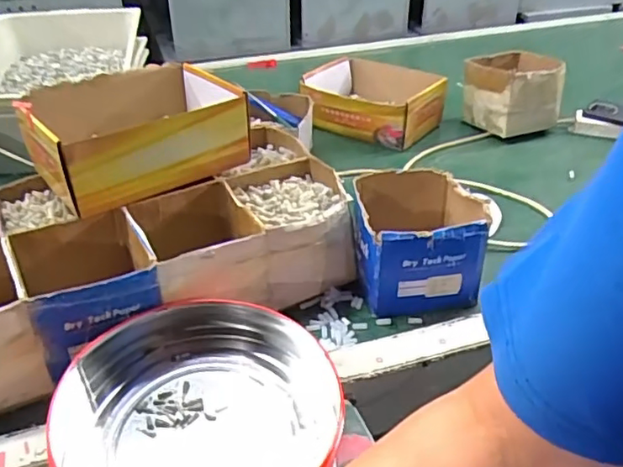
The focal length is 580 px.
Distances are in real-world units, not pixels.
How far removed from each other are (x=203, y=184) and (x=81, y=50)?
0.654m

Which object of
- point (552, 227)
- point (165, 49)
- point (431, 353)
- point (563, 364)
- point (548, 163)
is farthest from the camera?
point (165, 49)

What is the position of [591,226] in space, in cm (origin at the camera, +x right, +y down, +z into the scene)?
(11.3, -0.3, 23.9)

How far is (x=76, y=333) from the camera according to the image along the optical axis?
55.6cm

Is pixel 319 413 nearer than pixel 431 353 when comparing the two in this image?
Yes

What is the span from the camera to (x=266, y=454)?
526mm

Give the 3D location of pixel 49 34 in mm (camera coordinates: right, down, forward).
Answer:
(-544, -414, 1190)

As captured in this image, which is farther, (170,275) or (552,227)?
(170,275)

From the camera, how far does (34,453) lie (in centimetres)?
51.9

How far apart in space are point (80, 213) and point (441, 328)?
1.390ft

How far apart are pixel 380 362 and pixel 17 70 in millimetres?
950

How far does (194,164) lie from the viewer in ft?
2.298

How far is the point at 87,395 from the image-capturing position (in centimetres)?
55.5

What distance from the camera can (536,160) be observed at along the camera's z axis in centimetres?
104.0

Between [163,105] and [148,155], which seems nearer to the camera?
[148,155]

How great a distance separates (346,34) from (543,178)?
93.8cm

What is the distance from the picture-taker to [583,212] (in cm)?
25.1

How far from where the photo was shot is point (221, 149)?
0.706m

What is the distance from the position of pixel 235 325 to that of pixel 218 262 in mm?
83

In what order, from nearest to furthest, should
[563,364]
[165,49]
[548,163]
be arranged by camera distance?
[563,364] < [548,163] < [165,49]

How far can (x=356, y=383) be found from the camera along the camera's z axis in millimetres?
595

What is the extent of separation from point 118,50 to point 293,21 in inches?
22.26

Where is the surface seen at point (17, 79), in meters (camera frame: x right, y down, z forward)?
(-0.565, -0.296, 1.099)
